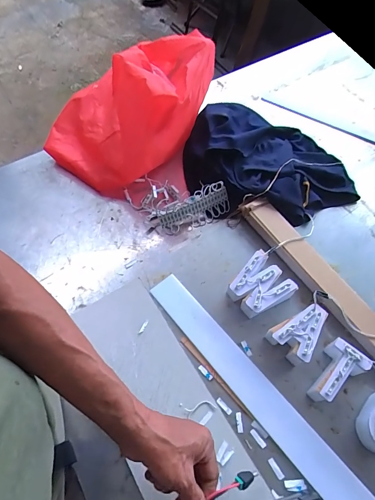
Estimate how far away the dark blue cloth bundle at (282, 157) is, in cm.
64.0
